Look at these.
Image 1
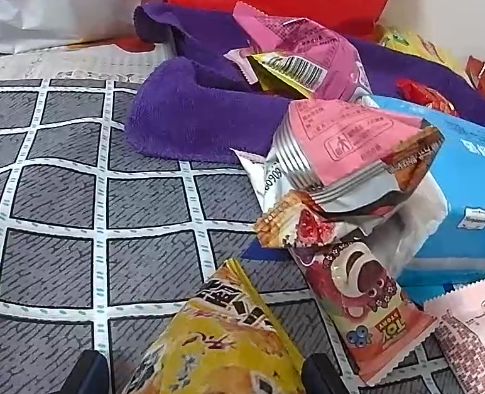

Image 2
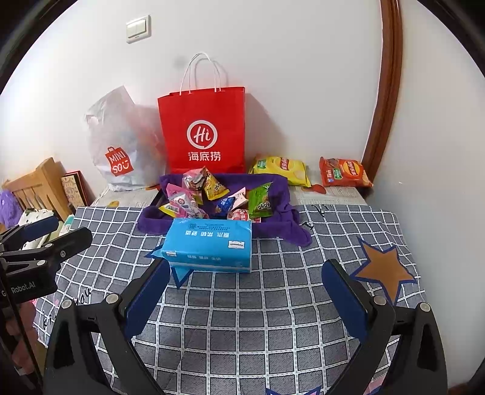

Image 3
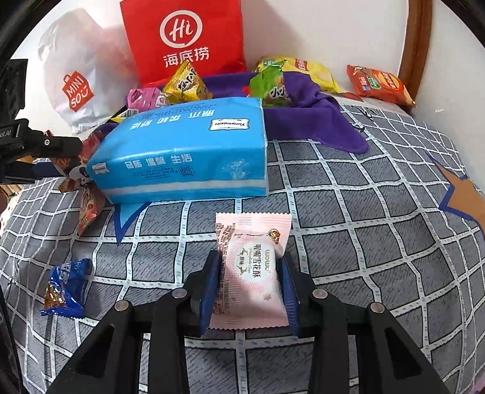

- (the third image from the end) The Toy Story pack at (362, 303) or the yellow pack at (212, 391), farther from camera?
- the Toy Story pack
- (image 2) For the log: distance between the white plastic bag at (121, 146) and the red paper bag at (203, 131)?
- roughly 24.1 cm
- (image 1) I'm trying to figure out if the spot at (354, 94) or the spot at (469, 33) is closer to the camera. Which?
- the spot at (354, 94)
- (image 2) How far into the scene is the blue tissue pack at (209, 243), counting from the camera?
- roughly 30.3 cm
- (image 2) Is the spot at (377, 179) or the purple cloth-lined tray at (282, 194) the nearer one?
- the purple cloth-lined tray at (282, 194)
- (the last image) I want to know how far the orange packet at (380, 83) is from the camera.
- roughly 32.7 cm
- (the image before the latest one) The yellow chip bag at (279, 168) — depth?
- roughly 54.9 cm
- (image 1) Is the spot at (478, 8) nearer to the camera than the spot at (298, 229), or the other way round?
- the spot at (298, 229)
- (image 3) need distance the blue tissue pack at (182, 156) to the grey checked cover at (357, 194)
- roughly 14.4 cm
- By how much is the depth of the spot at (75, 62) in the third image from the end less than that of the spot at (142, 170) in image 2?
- 20.7 cm
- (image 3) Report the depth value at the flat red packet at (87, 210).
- roughly 14.5 cm
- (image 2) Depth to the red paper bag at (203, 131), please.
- roughly 45.4 cm
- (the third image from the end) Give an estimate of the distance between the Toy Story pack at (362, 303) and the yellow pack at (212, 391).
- roughly 8.2 cm
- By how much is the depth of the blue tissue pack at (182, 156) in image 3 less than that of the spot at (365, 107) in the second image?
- 35.3 cm
